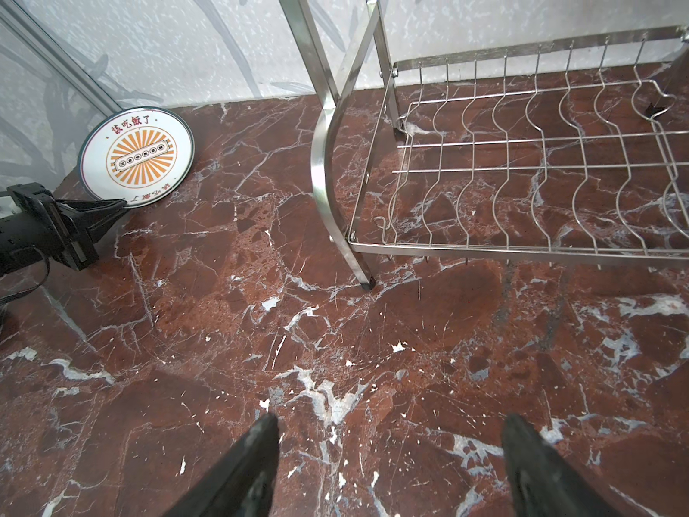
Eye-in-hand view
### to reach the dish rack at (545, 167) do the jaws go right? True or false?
true

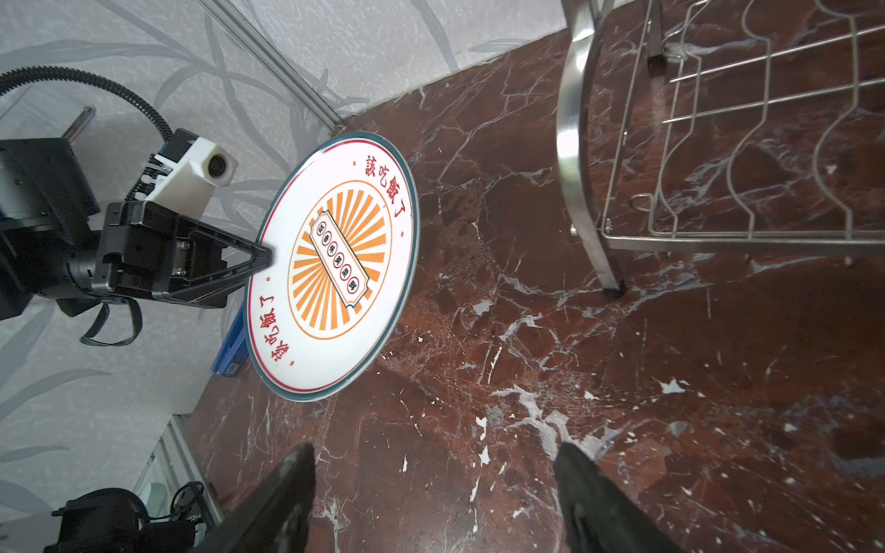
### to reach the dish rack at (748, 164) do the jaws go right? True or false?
true

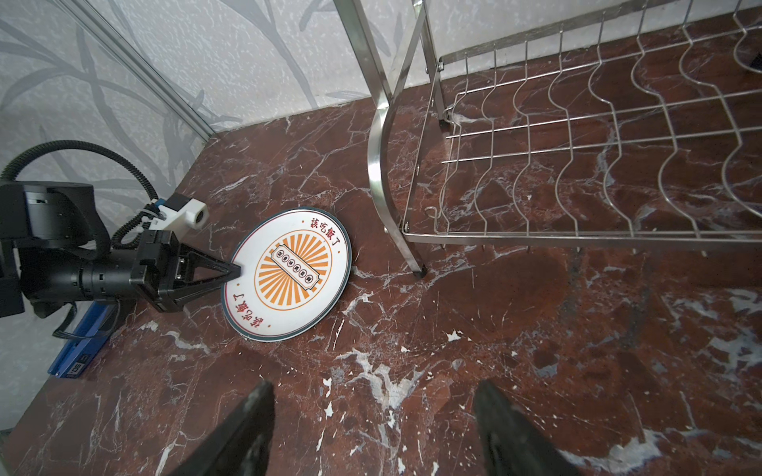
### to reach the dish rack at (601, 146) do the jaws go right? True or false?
true

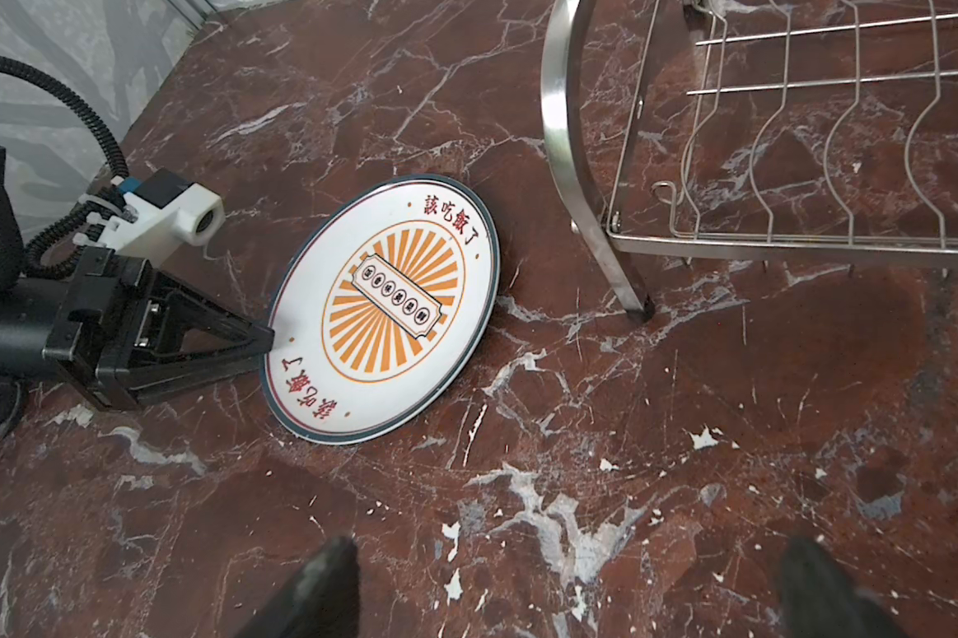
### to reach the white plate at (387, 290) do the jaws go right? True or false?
false

